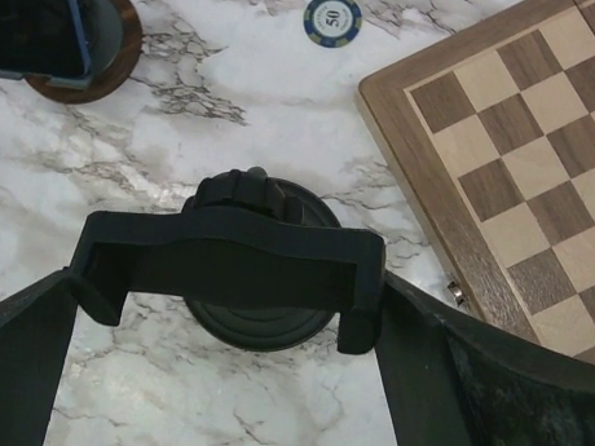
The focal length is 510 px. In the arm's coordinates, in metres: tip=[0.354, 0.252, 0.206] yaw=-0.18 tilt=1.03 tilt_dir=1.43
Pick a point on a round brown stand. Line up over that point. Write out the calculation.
Round brown stand: at (109, 78)
Going straight down, the gripper lands at: (219, 283)
Offset right in the picture ≈ -0.098 m
Offset up in the picture ≈ 0.147 m
Picture right, in the arm's axes = (cos(yaw), sin(yaw)) = (cos(-0.18), sin(-0.18)) = (0.984, -0.179)
Picture up, in the arm's axes = (-sin(yaw), cos(yaw)) = (0.179, 0.984)
Move = offset right × picture right + offset up × picture up = -0.098 × (0.984, -0.179) + 0.147 × (0.179, 0.984) = (-0.070, 0.162) m
Goal = tip + move = (0.354, 0.252) + (-0.070, 0.162) = (0.284, 0.414) m
Distance to move = √((-0.070)² + 0.162²) = 0.176 m
Lined up already (within 0.02 m)? 0.176 ≥ 0.02, so no
